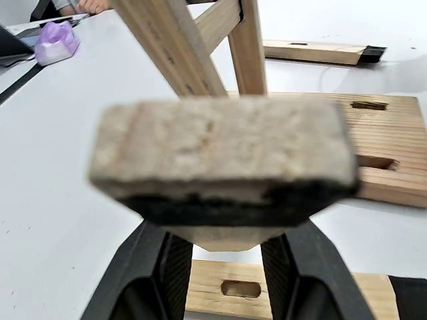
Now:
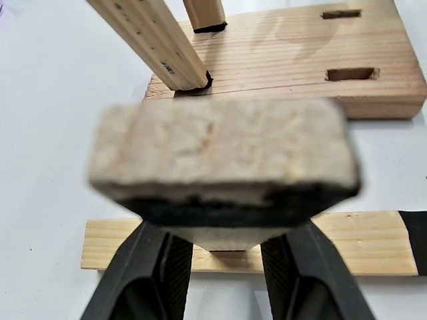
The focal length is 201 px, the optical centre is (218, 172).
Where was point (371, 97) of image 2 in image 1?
[389, 186]
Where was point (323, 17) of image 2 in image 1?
[352, 105]
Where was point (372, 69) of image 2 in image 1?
[392, 161]
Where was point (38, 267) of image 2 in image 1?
[78, 286]
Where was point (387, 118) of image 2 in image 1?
[404, 204]
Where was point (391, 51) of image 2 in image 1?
[410, 146]
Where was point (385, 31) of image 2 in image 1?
[407, 126]
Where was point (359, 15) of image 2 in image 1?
[384, 108]
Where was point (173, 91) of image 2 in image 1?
hidden
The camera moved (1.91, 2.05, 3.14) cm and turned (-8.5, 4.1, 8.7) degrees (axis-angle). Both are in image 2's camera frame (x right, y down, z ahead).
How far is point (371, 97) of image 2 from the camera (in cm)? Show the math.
Match in image 1: (389, 186)
Lens distortion: small
Corrected for the turn = (389, 186) rotated by (8.5, -4.1, -8.7) degrees = (365, 132)
Disparity in y = 132 - 97 = 35 px
Pixels from centre = 132 - 172 = -40 px
Depth = (focal length * move down - pixels from centre * move ahead) / disparity = (201 * 2.05 - (-40) * 3.14) / 35 = (412.05 - (-125.6)) / 35 = 537.65 / 35 = 15.4 cm
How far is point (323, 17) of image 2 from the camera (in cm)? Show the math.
Match in image 1: (352, 105)
Lens distortion: small
Corrected for the turn = (352, 105) rotated by (8.5, -4.1, -8.7) degrees = (327, 54)
Disparity in y = 54 - 17 = 37 px
Pixels from centre = 54 - 172 = -118 px
Depth = (focal length * move down - pixels from centre * move ahead) / disparity = (201 * 2.05 - (-118) * 3.14) / 37 = (412.05 - (-370.52)) / 37 = 782.57 / 37 = 21.2 cm
